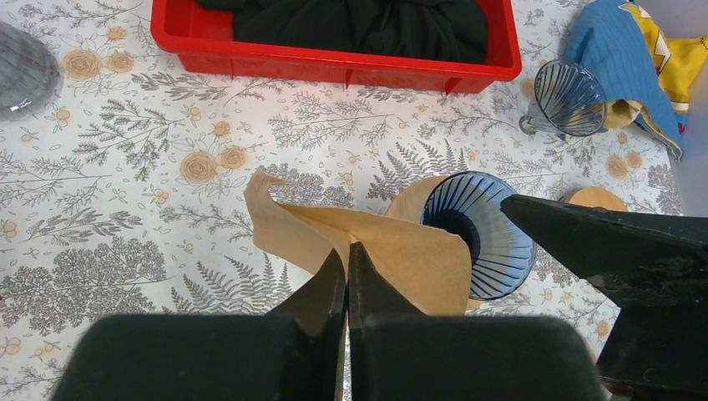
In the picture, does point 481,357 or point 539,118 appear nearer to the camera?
point 481,357

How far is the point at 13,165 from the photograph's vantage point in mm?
379

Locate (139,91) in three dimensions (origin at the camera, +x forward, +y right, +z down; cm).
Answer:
(42.4, -25.8, -13.4)

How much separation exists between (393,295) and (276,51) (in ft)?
1.20

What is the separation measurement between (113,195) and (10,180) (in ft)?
0.33

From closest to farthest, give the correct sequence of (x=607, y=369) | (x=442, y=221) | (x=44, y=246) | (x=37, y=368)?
(x=607, y=369), (x=442, y=221), (x=37, y=368), (x=44, y=246)

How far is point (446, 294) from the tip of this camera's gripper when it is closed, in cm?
4.9

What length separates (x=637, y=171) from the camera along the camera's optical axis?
56.6 centimetres

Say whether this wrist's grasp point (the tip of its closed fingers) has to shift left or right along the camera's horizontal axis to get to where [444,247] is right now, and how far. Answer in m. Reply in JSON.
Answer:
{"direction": "right", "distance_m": 0.040}

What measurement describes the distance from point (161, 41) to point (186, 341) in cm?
42.0

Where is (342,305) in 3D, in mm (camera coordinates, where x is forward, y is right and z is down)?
(86, -3, 24)

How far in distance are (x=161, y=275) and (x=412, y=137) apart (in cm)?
34.9

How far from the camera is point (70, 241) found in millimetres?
375

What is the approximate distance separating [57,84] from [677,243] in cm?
53.8

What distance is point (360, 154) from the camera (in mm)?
468

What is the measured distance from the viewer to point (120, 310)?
0.37 meters

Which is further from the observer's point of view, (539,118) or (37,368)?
(539,118)

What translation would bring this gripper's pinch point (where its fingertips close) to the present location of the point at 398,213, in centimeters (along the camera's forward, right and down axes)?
(16.0, 3.9, -1.1)

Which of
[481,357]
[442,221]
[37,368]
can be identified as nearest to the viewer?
[481,357]

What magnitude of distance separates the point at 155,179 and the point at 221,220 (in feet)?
0.29

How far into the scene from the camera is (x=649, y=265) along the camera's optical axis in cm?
14.3

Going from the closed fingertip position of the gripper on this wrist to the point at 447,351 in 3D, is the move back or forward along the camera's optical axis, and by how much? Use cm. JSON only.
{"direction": "back", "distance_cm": 11.8}

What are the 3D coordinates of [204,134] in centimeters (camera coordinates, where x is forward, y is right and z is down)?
(43.0, -18.2, -8.3)

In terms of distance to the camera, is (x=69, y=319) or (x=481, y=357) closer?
(x=481, y=357)

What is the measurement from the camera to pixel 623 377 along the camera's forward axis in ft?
0.48

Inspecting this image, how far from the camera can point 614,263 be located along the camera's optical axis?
0.504ft

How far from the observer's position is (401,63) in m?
0.42
